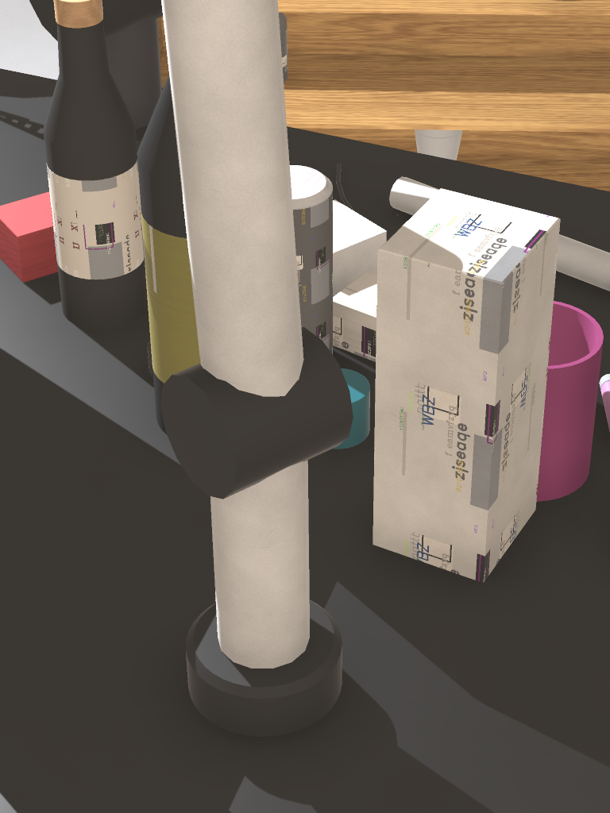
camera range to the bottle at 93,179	45.1 inches.
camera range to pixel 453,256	35.5 inches.
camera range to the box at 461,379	36.4 inches.
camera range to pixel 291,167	44.0 inches.
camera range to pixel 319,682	35.1 inches.
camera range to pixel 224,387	31.2 inches.
